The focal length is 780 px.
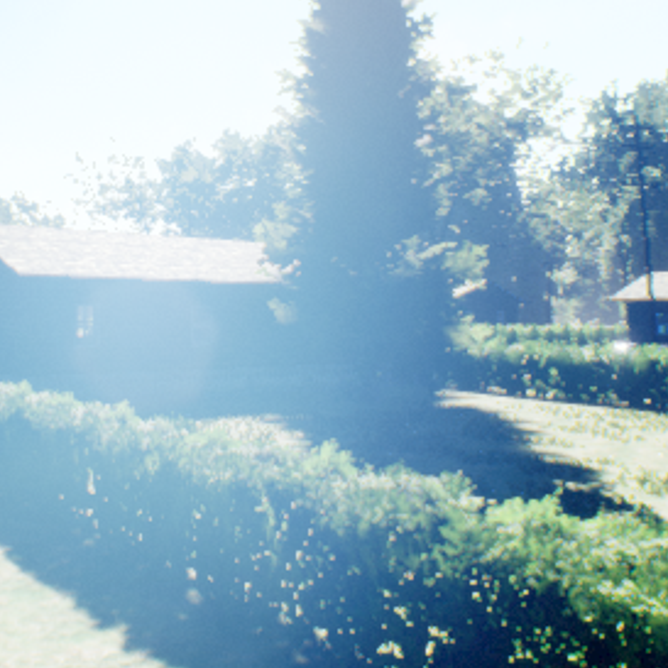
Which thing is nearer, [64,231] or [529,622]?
[529,622]

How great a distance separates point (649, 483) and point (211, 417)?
1252 cm

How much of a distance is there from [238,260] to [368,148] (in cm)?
747

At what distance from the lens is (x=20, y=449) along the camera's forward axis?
42.2 ft

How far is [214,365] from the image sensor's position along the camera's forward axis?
31209mm

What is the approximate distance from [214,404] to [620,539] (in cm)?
2317

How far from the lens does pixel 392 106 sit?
30.2 meters

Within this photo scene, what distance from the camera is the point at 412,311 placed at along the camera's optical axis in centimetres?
2977

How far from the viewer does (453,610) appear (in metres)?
7.14

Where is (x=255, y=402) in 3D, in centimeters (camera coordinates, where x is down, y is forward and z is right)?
(238, 3024, -310)

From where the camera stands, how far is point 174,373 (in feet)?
97.8

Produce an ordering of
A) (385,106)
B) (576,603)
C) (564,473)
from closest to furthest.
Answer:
(576,603), (564,473), (385,106)

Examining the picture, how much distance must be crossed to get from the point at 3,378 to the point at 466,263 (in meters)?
17.5

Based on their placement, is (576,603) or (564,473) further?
(564,473)

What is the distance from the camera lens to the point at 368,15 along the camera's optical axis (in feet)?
101

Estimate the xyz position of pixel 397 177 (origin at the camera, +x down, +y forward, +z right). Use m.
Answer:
(-5.98, 29.80, 2.25)

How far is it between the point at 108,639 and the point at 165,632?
24.2 inches

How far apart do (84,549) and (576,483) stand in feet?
34.7

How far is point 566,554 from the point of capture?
6.44 metres

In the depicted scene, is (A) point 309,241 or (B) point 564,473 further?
(A) point 309,241

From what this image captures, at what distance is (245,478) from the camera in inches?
347

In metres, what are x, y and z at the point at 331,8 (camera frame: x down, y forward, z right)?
(-12.93, 29.97, -0.04)

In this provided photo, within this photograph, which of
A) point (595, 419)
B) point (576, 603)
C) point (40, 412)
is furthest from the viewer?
point (595, 419)
